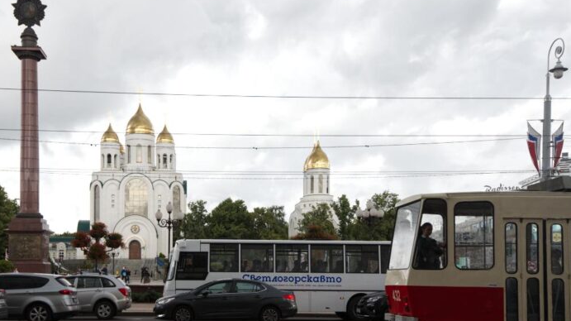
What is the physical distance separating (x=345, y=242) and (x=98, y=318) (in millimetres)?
7999

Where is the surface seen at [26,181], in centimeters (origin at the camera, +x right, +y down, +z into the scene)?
(-1297, 105, 4132)

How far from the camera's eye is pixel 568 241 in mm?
13342

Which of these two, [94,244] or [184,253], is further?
[94,244]

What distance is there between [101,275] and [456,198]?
15006mm

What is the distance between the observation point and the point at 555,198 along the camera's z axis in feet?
44.2

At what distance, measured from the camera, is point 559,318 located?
1313 cm

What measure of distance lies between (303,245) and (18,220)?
19679 millimetres

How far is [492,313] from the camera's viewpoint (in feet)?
43.3

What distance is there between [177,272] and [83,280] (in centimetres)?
283

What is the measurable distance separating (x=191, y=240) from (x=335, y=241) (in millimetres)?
4513

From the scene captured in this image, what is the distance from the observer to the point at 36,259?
39.8 m

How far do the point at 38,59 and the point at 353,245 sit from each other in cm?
2239

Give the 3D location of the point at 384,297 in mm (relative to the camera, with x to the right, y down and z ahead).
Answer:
(2761, 3808, 22949)

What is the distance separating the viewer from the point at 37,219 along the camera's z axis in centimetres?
4068

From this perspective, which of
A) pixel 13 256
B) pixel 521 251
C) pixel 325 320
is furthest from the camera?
pixel 13 256

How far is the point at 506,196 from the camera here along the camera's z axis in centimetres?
1343

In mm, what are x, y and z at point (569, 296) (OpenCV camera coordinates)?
(4549, 2175, 13180)

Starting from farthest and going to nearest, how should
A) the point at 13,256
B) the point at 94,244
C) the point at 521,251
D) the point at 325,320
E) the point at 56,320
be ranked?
1. the point at 94,244
2. the point at 13,256
3. the point at 325,320
4. the point at 56,320
5. the point at 521,251

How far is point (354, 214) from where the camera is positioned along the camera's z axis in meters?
75.4

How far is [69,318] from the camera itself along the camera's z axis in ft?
84.0

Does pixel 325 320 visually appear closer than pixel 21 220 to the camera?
Yes
